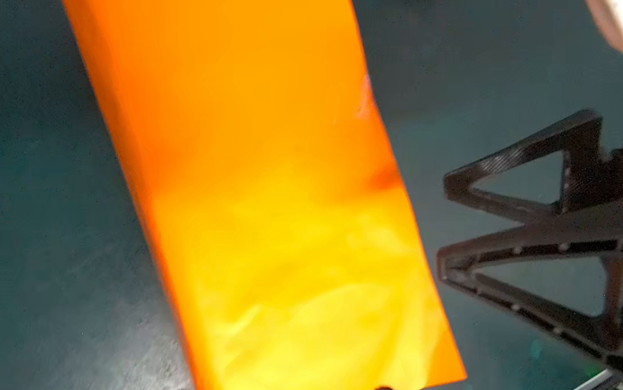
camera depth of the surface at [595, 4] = 6 inches
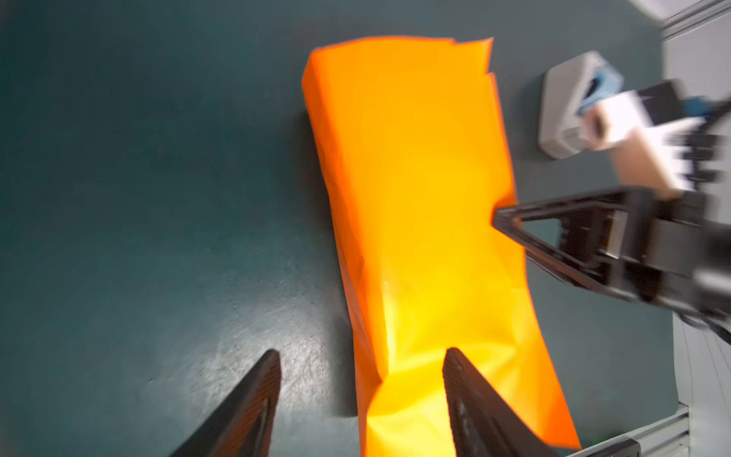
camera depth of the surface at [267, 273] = 8 inches
